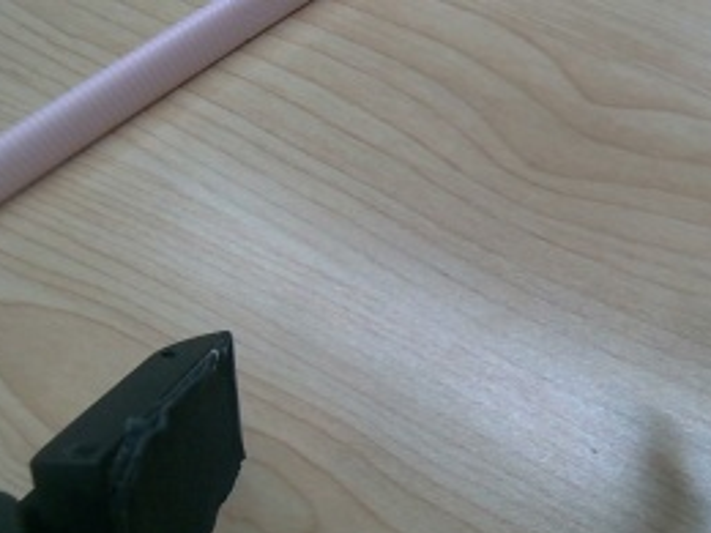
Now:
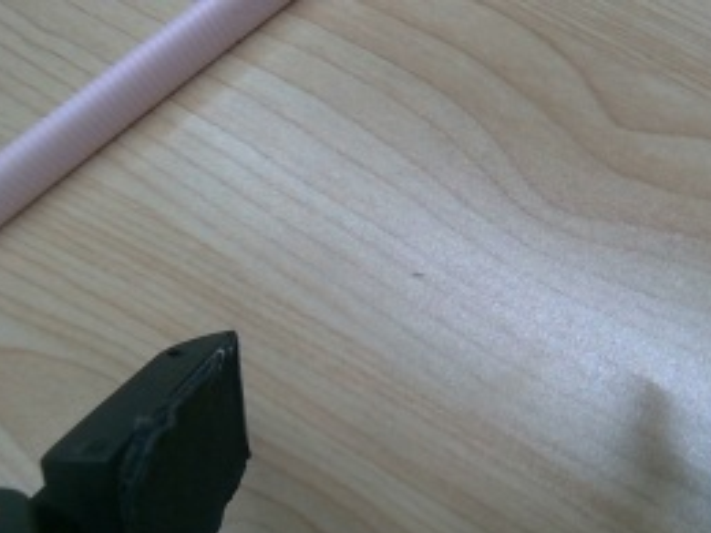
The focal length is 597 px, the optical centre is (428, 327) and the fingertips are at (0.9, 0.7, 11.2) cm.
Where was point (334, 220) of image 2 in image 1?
[331, 182]
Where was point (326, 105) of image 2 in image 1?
[326, 90]
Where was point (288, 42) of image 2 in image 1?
[293, 42]
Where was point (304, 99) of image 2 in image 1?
[306, 86]
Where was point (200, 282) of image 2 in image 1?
[202, 239]
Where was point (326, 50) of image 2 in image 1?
[327, 47]
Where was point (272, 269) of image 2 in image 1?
[272, 226]
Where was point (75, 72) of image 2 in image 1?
[93, 67]
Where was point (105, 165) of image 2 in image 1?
[118, 142]
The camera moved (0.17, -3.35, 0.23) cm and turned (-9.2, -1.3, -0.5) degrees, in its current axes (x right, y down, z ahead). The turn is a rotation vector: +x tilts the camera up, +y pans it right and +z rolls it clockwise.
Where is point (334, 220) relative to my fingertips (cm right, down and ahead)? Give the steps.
Same point in image 1: (331, 182)
Lens distortion: small
Corrected for the turn = (331, 182) rotated by (9.2, 1.3, 0.5) degrees = (342, 75)
Shift in y = 75 - 220 = -145 px
Pixels from centre = 75 - 327 = -252 px
Depth = (focal length * move down - pixels from centre * move ahead) / shift = (597 * (-3.35) - (-252) * 0.23) / (-145) = (-1999.95 - (-57.96)) / (-145) = -1941.99 / (-145) = 13.4 cm
Right of the camera = (x - centre x) * depth / focal length = (334 - 428) * 13.4 / 597 = -2.1 cm
Down from the camera = (y - centre y) * depth / focal length = (220 - 327) * 13.4 / 597 = -2.4 cm
From the fingertips = (right, down, depth) - fingertips = (-2.1, -2.4, 13.4) - (0.9, 0.7, 11.2) = (-3.0, -3.1, 2.2) cm
Would closing now pinch that exact spot? no
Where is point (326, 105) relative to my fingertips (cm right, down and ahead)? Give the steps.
Same point in image 1: (326, 90)
Lens distortion: small
Corrected for the turn = (326, 90) rotated by (9.2, 1.3, 0.5) degrees = (335, -29)
Shift in y = -29 - 105 = -134 px
Pixels from centre = -29 - 327 = -356 px
Depth = (focal length * move down - pixels from centre * move ahead) / shift = (597 * (-3.35) - (-356) * 0.23) / (-134) = (-1999.95 - (-81.88)) / (-134) = -1918.07 / (-134) = 14.3 cm
Right of the camera = (x - centre x) * depth / focal length = (326 - 428) * 14.3 / 597 = -2.4 cm
Down from the camera = (y - centre y) * depth / focal length = (105 - 327) * 14.3 / 597 = -5.3 cm
From the fingertips = (right, down, depth) - fingertips = (-2.4, -5.3, 14.3) - (0.9, 0.7, 11.2) = (-3.3, -6.0, 3.1) cm
Would closing now pinch that exact spot? no
